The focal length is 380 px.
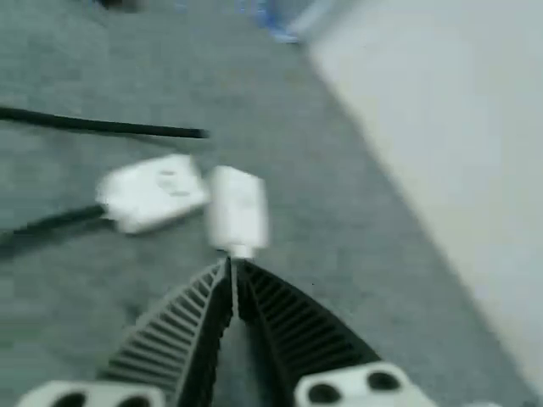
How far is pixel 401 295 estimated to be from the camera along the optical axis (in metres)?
0.343

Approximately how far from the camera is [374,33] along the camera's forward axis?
398mm

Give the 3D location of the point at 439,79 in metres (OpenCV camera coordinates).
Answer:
(0.171, -0.126, 0.386)

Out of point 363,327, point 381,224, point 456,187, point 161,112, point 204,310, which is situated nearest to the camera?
point 204,310

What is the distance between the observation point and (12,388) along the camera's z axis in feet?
0.437

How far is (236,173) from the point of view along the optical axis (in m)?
0.230

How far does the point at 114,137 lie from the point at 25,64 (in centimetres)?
5.3

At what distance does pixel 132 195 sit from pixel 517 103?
1.186ft

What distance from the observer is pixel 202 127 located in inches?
10.13

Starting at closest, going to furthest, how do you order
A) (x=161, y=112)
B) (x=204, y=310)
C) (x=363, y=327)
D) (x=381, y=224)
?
(x=204, y=310), (x=161, y=112), (x=363, y=327), (x=381, y=224)

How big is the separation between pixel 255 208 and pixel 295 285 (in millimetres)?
62

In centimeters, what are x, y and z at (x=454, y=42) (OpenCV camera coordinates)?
(17.7, -15.5, 36.8)

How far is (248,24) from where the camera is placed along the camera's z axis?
14.28 inches

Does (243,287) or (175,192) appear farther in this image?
(175,192)

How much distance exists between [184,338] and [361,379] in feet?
0.134

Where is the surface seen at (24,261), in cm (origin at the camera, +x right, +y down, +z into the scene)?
(-9.8, 2.3, 15.3)

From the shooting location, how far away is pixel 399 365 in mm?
294

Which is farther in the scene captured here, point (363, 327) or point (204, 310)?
point (363, 327)

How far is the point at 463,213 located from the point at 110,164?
0.373 meters

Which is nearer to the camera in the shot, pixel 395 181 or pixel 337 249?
pixel 337 249

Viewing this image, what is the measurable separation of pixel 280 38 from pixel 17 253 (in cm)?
32.5

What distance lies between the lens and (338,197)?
0.339 metres

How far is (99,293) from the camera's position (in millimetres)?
167
